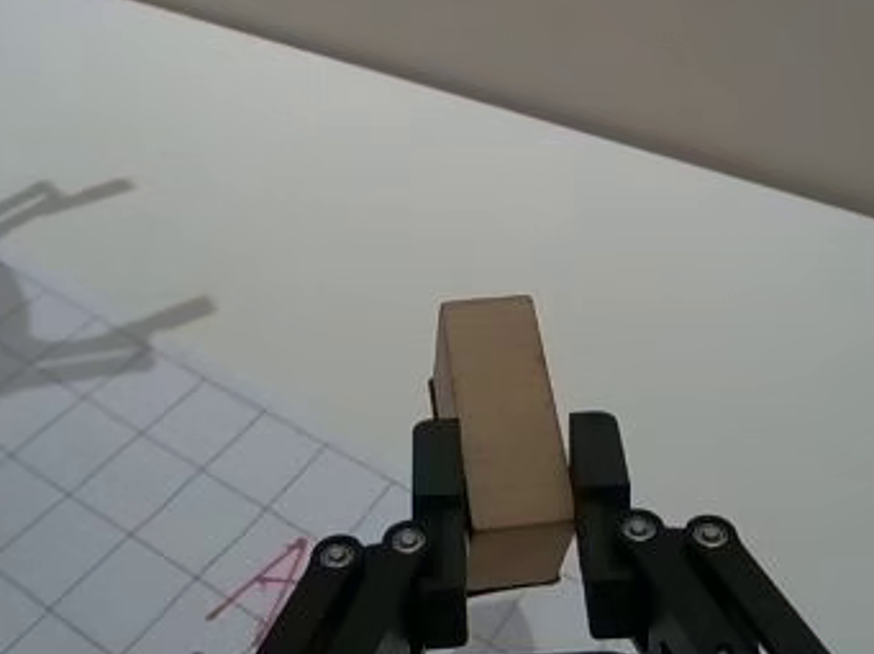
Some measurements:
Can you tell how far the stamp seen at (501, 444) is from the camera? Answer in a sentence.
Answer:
Measured from the camera, the stamp seen at (501, 444) is 166 mm away.
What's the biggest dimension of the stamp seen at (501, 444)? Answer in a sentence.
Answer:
The actual length of the stamp seen at (501, 444) is close to 49 mm.
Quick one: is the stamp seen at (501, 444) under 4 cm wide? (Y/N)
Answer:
Y
